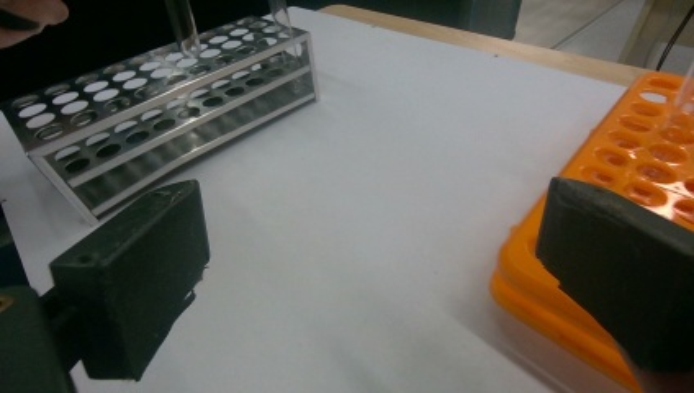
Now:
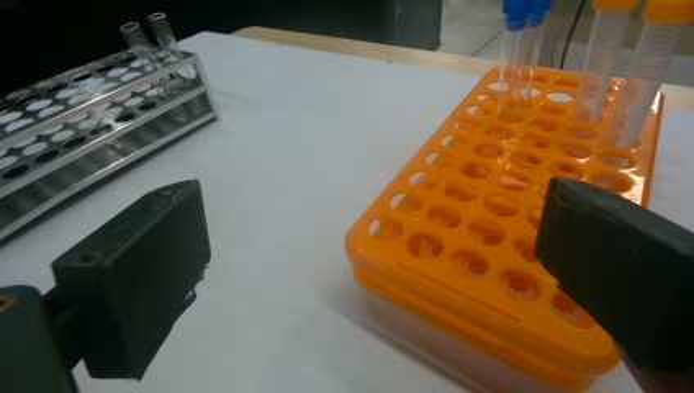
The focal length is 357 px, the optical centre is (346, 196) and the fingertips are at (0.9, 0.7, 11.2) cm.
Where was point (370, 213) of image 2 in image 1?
[527, 227]
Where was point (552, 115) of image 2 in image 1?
out of view
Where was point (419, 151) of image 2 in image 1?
[569, 163]
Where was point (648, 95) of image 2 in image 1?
out of view
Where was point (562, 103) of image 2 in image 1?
out of view
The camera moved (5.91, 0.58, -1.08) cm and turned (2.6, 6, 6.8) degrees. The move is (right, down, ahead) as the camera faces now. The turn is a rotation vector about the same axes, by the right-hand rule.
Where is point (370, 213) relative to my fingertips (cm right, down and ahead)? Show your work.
Same point in image 1: (527, 227)
Lens distortion: small
With the camera's turn undone = (527, 227) rotated by (-2.6, -6, -6.8) degrees = (486, 223)
Disparity in x = 486 - 370 = 116 px
Pixels from centre = 486 - 346 = 140 px
Depth = (focal length * move right - pixels from centre * move ahead) / disparity = (357 * 5.91 - 140 * (-1.08)) / 116 = (2109.87 - (-151.2)) / 116 = 2261.07 / 116 = 19.5 cm
Right of the camera = (x - centre x) * depth / focal length = (370 - 346) * 19.5 / 357 = 1.3 cm
Down from the camera = (y - centre y) * depth / focal length = (213 - 196) * 19.5 / 357 = 0.9 cm
Offset = (right, down, depth) - fingertips = (1.3, 0.9, 19.5) - (0.9, 0.7, 11.2) = (0.4, 0.2, 8.3) cm
Would the fingertips close on that exact spot? no
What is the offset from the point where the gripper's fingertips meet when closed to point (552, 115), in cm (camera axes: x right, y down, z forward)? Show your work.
Same point in image 1: out of view, so can't triangulate
Depth ~ 25.6 cm
Right of the camera = (x - centre x) * depth / focal length = (552 - 346) * 25.6 / 357 = 14.8 cm
Down from the camera = (y - centre y) * depth / focal length = (115 - 196) * 25.6 / 357 = -5.8 cm
Offset = (right, down, depth) - fingertips = (14.8, -5.8, 25.6) - (0.9, 0.7, 11.2) = (13.9, -6.5, 14.4) cm
Would the fingertips close on that exact spot? no
